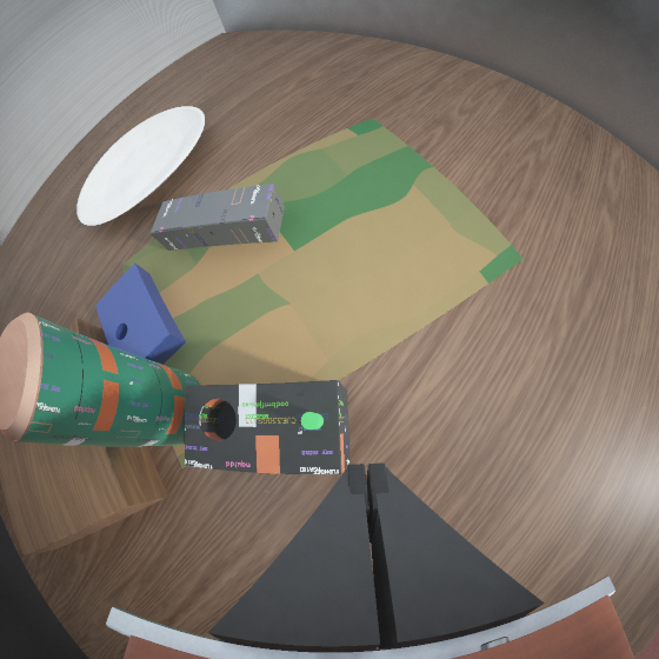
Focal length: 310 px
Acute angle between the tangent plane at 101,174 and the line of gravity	63 degrees
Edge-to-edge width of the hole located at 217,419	2 cm
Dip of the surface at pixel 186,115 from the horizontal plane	31 degrees
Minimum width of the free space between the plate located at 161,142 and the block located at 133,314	8 cm
